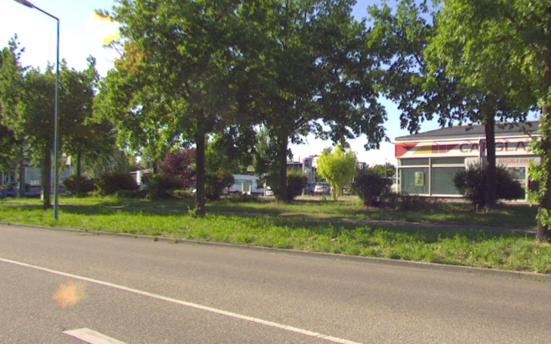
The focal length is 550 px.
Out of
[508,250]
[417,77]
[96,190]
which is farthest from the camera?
[96,190]

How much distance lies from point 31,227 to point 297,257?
46.0 ft

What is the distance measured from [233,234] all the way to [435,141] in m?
21.5

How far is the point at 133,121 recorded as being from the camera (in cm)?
2210

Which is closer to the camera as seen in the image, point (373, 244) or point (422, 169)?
point (373, 244)

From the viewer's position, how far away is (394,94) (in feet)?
66.2

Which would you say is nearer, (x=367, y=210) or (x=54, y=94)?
(x=367, y=210)

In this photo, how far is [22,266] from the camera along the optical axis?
36.8 feet

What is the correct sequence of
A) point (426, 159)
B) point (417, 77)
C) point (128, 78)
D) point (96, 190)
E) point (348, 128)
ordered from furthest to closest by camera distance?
point (96, 190)
point (426, 159)
point (348, 128)
point (417, 77)
point (128, 78)

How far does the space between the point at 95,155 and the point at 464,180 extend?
31.0m

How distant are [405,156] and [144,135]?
63.7ft

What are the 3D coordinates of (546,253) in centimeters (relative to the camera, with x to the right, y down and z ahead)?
(509, 149, 977)

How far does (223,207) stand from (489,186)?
1551 centimetres

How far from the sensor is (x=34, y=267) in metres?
11.0

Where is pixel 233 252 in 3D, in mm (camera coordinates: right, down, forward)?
(-1018, 1985, 14017)

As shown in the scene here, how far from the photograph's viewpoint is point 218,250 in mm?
14603

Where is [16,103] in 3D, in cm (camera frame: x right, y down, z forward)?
(-1297, -337, 2930)

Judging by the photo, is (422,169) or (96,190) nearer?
(422,169)

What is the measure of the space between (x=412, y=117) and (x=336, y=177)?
1874 cm

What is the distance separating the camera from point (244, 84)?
17578 millimetres

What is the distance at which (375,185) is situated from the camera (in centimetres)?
2586

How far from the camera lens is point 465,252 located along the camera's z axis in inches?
438

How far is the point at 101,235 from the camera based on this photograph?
19.0 m
